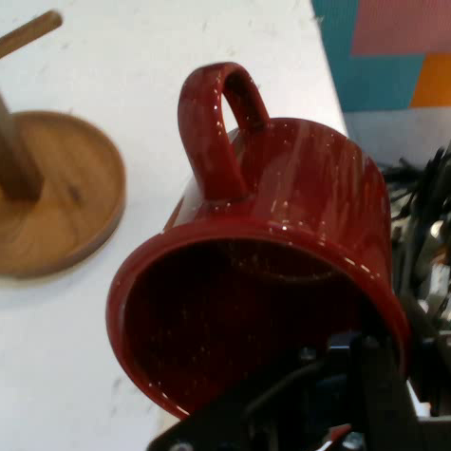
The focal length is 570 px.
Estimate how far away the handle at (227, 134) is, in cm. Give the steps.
Real size: about 3.4 cm
Edges: (203, 68), (248, 192)
Size in the image = sqrt((248 - 203)^2 + (192 - 68)^2) = 132 px
Depth = focal length * real size / size in the image = 570 * 3.4 / 132 = 14.7 cm
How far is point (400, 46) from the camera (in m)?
1.13
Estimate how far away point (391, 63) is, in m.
1.17
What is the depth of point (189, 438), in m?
0.11
